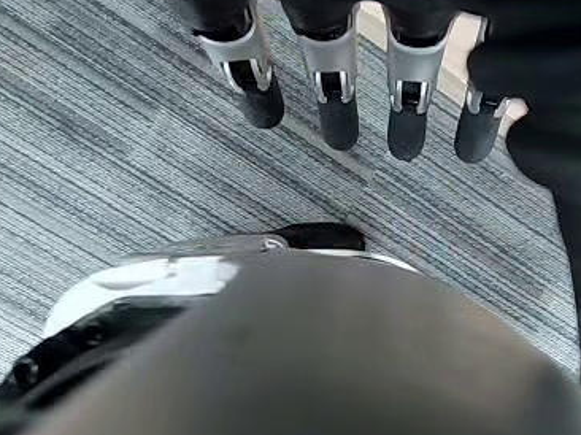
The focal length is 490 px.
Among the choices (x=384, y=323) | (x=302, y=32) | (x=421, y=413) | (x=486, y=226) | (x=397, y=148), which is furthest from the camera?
(x=486, y=226)

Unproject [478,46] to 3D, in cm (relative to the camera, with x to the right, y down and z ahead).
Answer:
(2.3, -2.1, 6.2)

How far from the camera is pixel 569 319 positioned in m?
0.55

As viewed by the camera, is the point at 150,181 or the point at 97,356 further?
the point at 150,181

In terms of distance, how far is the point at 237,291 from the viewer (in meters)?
0.12

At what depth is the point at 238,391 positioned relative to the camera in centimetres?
8.7

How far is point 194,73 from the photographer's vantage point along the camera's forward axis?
575 mm

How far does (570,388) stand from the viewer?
7.5cm

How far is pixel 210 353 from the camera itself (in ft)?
0.33

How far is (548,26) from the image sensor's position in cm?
5.0

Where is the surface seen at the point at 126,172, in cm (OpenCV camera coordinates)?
(-17.1, -4.5, 57.4)

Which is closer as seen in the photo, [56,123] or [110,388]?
[110,388]

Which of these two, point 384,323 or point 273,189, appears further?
point 273,189

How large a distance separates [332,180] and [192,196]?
0.15 metres

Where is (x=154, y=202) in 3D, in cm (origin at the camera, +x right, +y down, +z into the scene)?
(-14.3, -1.4, 57.3)

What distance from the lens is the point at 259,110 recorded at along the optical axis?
179 millimetres

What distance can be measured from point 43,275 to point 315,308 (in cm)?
54.2

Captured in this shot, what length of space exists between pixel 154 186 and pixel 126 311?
43.1 cm

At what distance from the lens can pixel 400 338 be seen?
87mm

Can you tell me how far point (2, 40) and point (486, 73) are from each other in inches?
24.73

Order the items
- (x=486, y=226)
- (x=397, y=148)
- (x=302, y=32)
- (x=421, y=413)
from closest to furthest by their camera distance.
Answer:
1. (x=421, y=413)
2. (x=302, y=32)
3. (x=397, y=148)
4. (x=486, y=226)
